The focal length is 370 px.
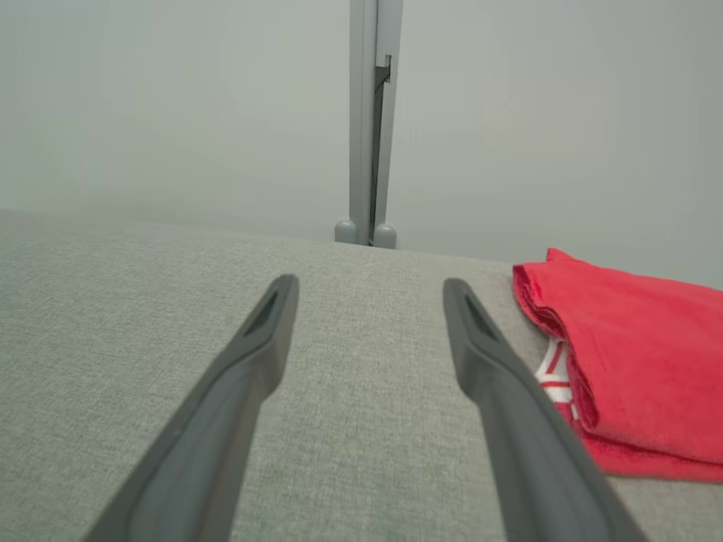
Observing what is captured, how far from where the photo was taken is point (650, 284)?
264 mm

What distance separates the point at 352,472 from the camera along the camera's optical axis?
16.4cm

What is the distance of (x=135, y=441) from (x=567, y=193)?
22.67 inches

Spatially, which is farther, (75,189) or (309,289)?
(75,189)

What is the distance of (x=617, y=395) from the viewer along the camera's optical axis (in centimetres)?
17.0

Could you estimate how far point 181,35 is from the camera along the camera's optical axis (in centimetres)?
51.5

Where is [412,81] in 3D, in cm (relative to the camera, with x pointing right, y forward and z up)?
(6.9, 48.9, 25.7)

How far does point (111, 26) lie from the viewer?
527 mm

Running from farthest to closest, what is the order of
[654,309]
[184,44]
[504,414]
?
[184,44] > [654,309] > [504,414]

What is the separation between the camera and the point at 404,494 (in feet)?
0.52

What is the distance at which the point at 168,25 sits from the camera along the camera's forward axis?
0.51 metres

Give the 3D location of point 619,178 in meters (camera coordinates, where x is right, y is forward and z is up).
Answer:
(0.366, 0.499, 0.131)

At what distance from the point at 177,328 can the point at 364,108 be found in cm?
41.6

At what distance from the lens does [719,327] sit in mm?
218

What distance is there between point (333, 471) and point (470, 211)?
488 millimetres

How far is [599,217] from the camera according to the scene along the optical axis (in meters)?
0.54

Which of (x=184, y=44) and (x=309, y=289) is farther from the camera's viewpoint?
(x=184, y=44)

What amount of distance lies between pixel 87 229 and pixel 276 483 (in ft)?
1.10

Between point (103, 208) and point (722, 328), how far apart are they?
0.91 m

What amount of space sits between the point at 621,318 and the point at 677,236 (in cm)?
44.1

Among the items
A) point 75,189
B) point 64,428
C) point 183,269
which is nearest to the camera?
point 64,428

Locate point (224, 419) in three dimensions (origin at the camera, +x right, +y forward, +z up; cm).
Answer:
(-2.4, 6.6, -2.7)

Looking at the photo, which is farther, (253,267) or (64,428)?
(253,267)
